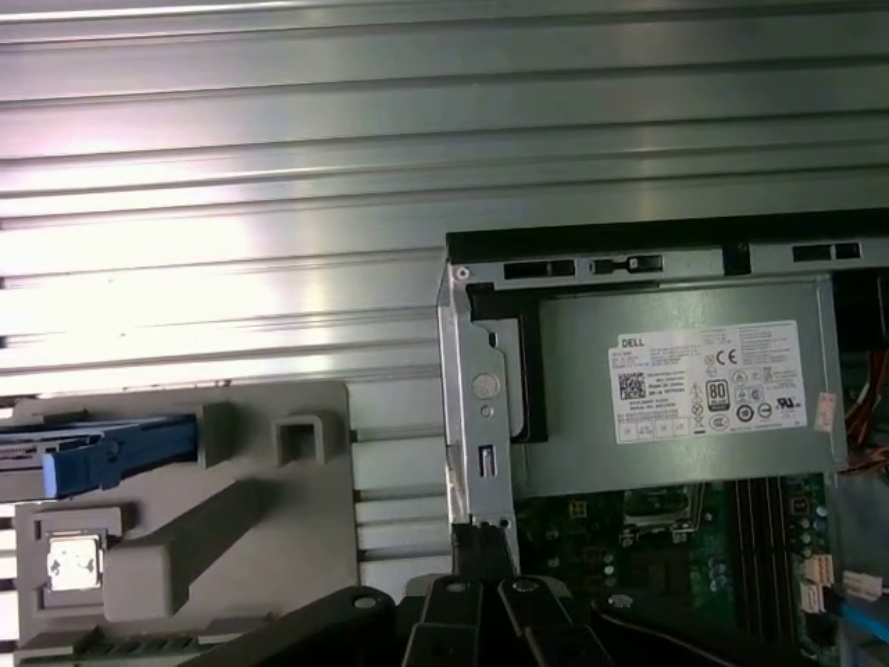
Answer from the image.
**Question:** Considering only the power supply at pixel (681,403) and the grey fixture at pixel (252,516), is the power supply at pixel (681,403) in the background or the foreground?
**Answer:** The foreground.

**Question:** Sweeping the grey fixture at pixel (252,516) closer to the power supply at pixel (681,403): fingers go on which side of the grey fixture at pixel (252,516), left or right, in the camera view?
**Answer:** Left.

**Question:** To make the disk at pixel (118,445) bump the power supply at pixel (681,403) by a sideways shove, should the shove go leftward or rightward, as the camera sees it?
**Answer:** Rightward.

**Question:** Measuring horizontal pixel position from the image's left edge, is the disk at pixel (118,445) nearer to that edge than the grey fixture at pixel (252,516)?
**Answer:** Yes.

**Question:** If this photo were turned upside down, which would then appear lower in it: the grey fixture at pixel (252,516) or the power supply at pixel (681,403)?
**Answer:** The power supply.

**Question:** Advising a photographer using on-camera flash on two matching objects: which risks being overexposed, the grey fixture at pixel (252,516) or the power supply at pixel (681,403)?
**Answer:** The power supply.

